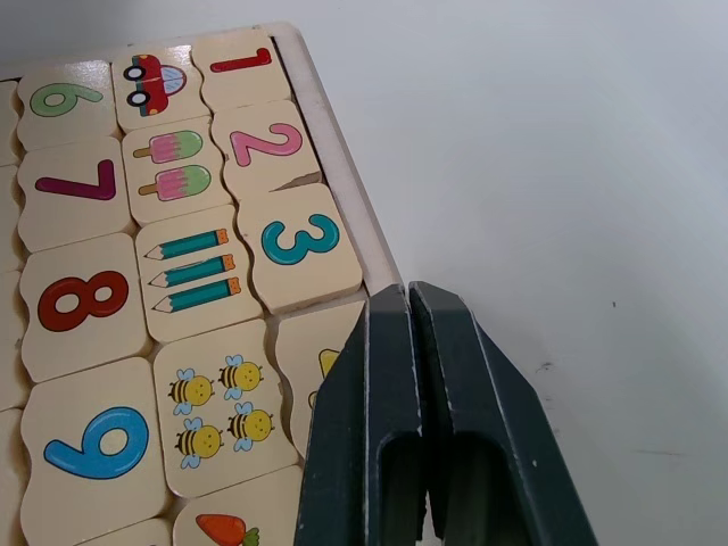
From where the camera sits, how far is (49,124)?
0.138 metres

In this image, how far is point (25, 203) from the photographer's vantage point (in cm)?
12.5

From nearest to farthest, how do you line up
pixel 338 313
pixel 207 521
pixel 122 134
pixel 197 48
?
pixel 207 521
pixel 338 313
pixel 122 134
pixel 197 48

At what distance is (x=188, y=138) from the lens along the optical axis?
0.138 meters

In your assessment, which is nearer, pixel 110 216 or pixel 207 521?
pixel 207 521

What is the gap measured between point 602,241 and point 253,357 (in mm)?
109

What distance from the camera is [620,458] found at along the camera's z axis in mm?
106

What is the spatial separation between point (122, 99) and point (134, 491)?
12.0cm

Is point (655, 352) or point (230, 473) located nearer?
point (230, 473)

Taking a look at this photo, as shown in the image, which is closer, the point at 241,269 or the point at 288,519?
the point at 288,519

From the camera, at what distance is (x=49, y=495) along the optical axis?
0.303 feet

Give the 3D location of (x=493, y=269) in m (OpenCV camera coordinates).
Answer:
(0.039, 0.000, 0.128)

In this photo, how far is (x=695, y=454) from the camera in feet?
0.354

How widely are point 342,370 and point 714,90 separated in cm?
19.4

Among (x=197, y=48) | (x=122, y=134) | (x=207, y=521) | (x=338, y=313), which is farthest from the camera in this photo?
(x=197, y=48)

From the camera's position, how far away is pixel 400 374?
0.066 metres

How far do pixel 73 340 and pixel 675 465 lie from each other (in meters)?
0.152

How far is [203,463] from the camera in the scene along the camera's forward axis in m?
0.096

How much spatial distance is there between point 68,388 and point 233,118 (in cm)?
9.1

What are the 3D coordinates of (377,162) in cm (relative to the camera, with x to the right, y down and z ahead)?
(0.6, -3.4, 14.4)

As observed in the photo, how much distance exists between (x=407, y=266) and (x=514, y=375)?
0.061 metres

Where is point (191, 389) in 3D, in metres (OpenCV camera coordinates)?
(-0.040, 0.029, 0.103)

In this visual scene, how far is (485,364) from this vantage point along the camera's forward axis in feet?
0.225
